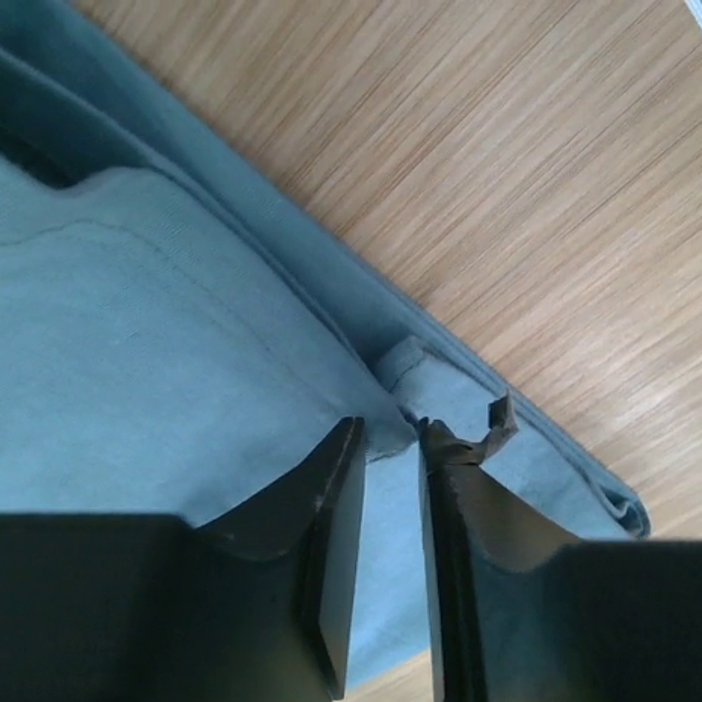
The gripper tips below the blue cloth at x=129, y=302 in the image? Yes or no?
Yes.
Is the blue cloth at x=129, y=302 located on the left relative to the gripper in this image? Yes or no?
Yes
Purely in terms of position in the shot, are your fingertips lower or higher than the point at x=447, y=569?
The fingertips are higher in the shot.
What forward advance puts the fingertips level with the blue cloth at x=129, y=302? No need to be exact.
2 centimeters from the fingertips.
